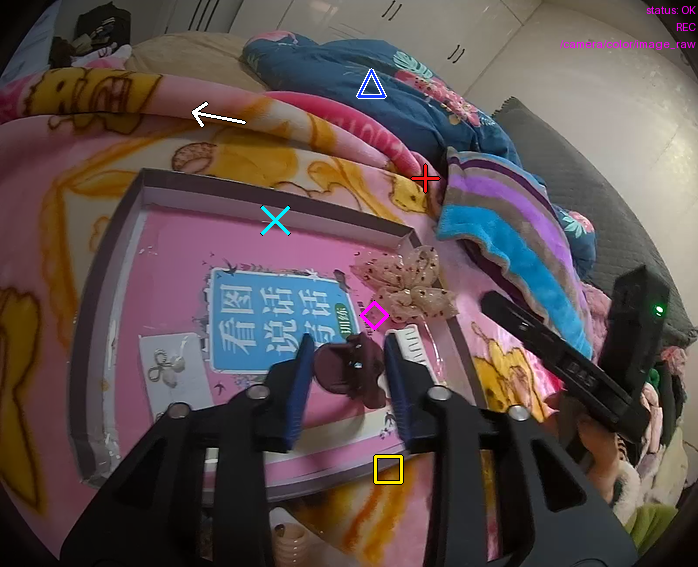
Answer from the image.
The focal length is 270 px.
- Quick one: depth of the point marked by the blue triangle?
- 43.2 centimetres.
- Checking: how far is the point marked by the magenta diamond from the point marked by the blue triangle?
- 46.2 centimetres.
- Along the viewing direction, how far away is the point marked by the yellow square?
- 16.6 centimetres.
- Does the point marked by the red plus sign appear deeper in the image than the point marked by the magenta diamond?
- Yep.
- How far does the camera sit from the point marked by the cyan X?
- 25.2 centimetres.
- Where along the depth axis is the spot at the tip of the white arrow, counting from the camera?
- 24.4 centimetres.
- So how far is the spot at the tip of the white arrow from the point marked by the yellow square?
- 42.4 centimetres.
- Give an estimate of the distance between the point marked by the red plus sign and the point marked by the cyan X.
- 33.5 centimetres.
